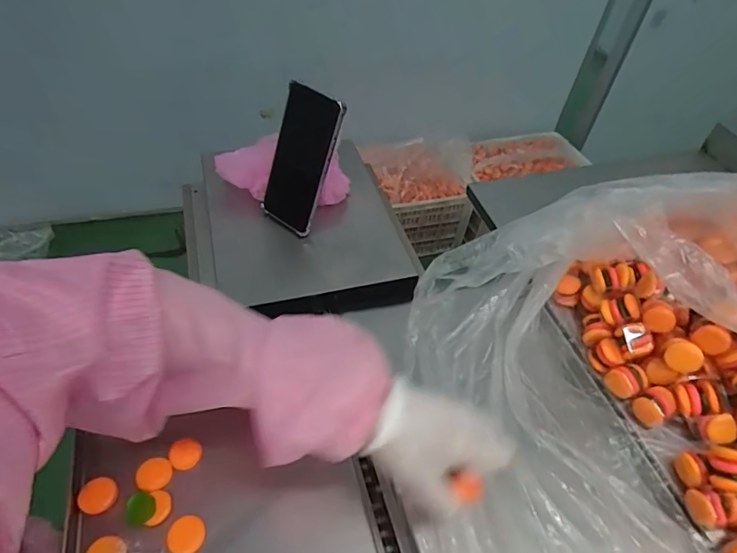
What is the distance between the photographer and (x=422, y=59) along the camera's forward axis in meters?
1.049

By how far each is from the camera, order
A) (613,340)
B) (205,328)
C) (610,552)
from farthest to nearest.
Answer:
(613,340)
(610,552)
(205,328)

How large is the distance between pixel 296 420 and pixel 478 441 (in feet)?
0.442

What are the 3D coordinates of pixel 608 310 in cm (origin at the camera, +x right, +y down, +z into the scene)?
(25.4, 3.5, 50.3)

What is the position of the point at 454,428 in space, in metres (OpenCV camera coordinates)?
(0.062, 0.109, 0.343)

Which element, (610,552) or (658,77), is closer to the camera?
(610,552)

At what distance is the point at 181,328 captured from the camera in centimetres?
35.1

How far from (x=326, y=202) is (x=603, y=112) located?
1672 millimetres

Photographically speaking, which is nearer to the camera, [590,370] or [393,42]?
[590,370]

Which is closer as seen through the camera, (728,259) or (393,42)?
(728,259)

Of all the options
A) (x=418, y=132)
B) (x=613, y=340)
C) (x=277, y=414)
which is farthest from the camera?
(x=418, y=132)

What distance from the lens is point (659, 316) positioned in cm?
47.5

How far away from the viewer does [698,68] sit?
1.812m

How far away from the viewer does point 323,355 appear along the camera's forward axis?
0.343 m

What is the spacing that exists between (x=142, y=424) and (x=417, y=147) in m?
1.324

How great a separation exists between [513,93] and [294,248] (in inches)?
56.47

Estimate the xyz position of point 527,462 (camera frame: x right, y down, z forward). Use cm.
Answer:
(14.7, 17.2, 43.9)

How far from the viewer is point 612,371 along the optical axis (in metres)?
0.471

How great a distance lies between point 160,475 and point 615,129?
2.098m

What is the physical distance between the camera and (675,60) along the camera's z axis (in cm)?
174.8

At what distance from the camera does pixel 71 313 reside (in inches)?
11.57

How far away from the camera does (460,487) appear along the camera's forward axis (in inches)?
14.40

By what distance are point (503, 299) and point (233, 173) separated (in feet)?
1.252
